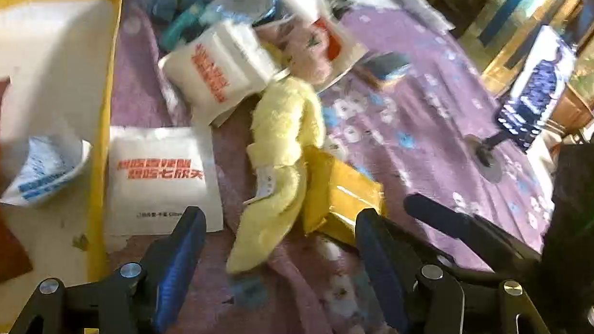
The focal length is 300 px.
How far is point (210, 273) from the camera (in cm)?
15.2
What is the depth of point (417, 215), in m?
0.21
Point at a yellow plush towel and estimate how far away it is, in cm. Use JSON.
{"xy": [287, 124], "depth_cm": 19.9}
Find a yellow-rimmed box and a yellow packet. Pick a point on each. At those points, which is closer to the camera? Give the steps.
Yellow-rimmed box: pixel (46, 37), depth ≈ 20.6 cm
Yellow packet: pixel (340, 191), depth ≈ 18.0 cm
Depths: 18.0 < 20.6
Closer: yellow packet
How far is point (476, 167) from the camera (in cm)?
31.3
